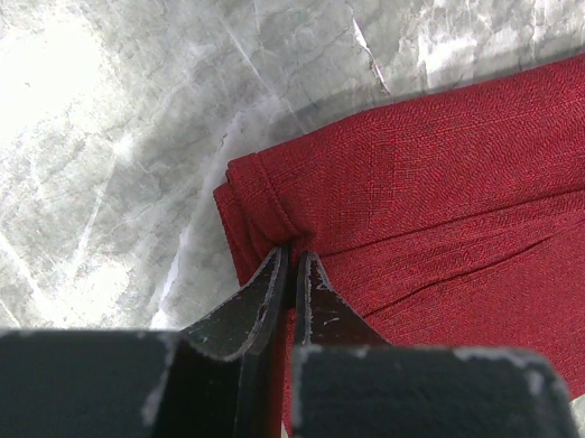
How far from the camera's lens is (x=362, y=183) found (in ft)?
0.474

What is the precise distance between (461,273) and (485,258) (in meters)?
0.012

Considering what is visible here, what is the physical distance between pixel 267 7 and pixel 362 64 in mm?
36

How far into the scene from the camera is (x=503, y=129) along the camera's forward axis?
14.9cm

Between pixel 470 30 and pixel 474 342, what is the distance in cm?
13.1

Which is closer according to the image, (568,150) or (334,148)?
(334,148)

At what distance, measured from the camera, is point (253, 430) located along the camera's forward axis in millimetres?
62

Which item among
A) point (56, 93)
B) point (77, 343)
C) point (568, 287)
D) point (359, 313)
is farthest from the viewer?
point (568, 287)

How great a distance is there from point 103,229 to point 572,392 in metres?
0.233

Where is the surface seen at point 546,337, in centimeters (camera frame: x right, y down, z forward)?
(12.2, 5.7, 20.4)

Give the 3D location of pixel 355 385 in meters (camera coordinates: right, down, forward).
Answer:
(0.005, 0.012, 0.032)

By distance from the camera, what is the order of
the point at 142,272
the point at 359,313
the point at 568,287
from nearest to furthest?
the point at 142,272 → the point at 359,313 → the point at 568,287

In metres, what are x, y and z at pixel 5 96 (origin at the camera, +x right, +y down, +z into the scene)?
(-0.078, -0.033, 0.121)

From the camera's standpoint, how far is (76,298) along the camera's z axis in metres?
0.146

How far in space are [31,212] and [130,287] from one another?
3.8cm

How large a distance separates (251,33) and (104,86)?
0.045 meters

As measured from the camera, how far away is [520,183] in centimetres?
16.2

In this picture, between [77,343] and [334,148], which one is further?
[334,148]

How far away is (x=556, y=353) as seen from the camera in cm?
20.9

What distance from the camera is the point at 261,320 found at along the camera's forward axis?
86 millimetres

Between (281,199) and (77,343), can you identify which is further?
(281,199)

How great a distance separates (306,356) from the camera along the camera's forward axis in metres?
0.033

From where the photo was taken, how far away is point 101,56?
0.405 feet
